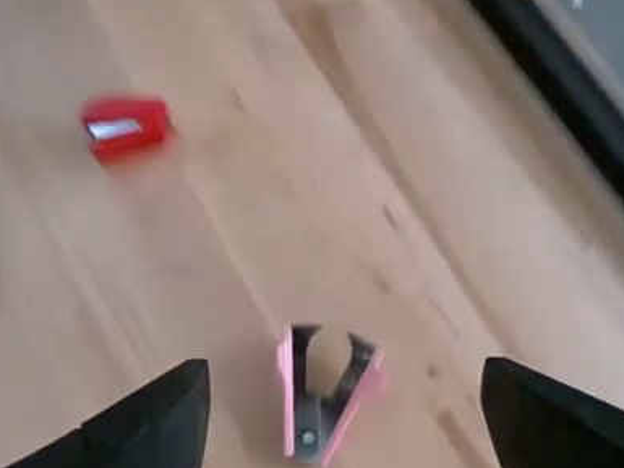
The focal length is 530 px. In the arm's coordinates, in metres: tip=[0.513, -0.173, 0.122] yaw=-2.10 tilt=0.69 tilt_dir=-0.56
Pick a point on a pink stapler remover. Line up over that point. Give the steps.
Pink stapler remover: at (326, 391)
Spot straight below the gripper: (321, 424)
Offset right in the image ~ 0.002 m
Offset up in the image ~ 0.014 m
Image right, in the arm's axes = (cos(yaw), sin(yaw)) = (cos(-2.10), sin(-2.10)) = (-0.505, -0.863)
Image up, in the arm's axes = (-sin(yaw), cos(yaw)) = (0.863, -0.505)
Move = offset right * image right + offset up * image up = 0.002 * (-0.505, -0.863) + 0.014 * (0.863, -0.505) = (0.011, -0.009) m
New position = tip + move = (0.513, -0.173) + (0.011, -0.009) = (0.524, -0.182) m
Length of the move = sqrt(0.011**2 + (-0.009)**2) = 0.014 m
Already lined up (within 0.02 m)? 0.014 < 0.02, so yes
